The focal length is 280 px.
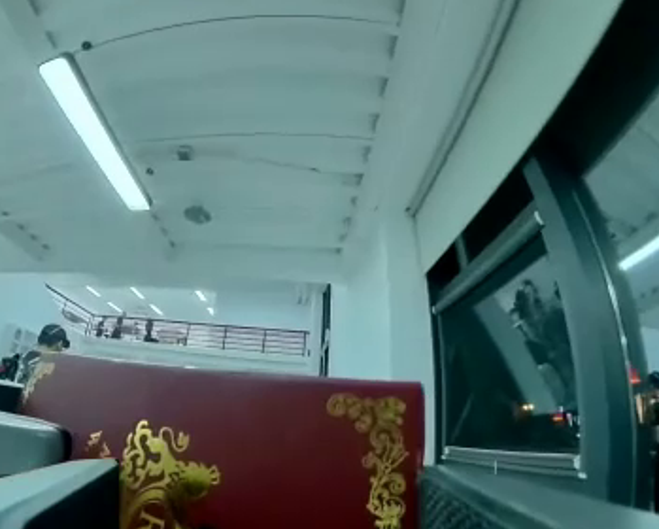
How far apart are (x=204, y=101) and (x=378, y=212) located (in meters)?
1.304

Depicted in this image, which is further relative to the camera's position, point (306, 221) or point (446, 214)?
point (306, 221)

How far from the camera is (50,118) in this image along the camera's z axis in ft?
4.373

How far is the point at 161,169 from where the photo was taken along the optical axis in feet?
6.249

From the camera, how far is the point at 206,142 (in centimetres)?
177.5

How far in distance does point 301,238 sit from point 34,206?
2.763 m

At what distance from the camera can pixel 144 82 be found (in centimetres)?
134.5

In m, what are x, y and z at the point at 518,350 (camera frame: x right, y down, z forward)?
(0.715, 0.281, 0.971)

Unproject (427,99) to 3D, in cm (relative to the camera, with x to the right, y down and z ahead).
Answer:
(48.3, -79.2, 133.1)

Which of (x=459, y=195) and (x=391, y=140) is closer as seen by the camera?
(x=459, y=195)

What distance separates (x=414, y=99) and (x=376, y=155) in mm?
546

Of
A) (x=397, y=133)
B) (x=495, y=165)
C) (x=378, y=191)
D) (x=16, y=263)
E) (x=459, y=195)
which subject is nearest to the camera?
(x=495, y=165)

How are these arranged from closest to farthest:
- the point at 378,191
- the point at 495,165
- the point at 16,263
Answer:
the point at 495,165
the point at 378,191
the point at 16,263

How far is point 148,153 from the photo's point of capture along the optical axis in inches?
69.63

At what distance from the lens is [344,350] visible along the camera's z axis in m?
2.686

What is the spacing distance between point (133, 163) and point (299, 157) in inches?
48.50

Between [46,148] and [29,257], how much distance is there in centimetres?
219.2

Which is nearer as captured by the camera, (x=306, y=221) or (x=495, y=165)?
(x=495, y=165)

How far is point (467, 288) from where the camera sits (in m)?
1.319

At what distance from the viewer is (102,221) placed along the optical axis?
7.598 feet

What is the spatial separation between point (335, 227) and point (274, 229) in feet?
1.806

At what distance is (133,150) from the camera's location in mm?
1721

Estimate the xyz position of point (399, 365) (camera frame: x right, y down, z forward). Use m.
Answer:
(0.382, 0.514, 1.441)
